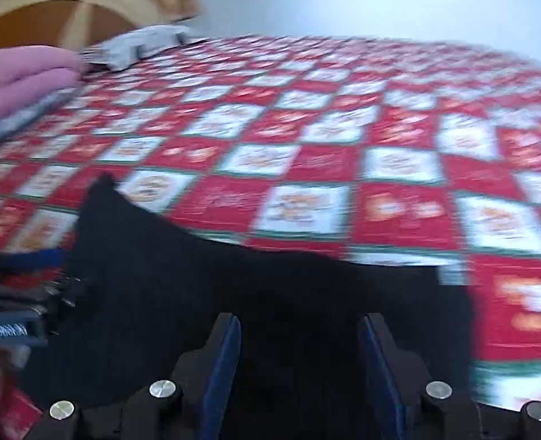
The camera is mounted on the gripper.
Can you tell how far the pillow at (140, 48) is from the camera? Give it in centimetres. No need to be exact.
approx. 112 cm
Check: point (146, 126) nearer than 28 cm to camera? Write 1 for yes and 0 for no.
0
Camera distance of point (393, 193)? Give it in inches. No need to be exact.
approx. 13 in
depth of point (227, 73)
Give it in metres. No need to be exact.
approx. 0.80 m
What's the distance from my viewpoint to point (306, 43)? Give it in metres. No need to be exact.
approx. 1.15 m
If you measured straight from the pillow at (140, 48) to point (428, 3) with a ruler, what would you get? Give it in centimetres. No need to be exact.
approx. 180 cm
